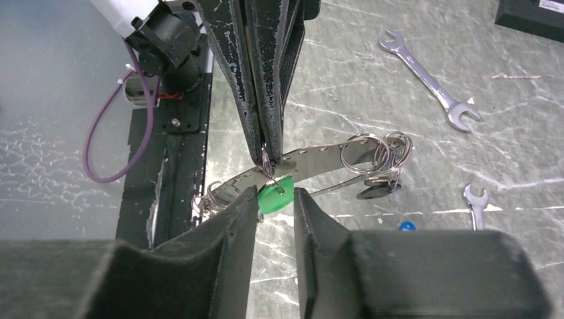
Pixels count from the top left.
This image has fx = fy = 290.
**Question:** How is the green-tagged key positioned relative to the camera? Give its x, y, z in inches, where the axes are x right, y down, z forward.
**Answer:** -0.3, 0.9, 6.1

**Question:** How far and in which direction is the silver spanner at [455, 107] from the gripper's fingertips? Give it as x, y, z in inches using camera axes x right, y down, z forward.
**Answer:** 10.9, -3.9, 12.3

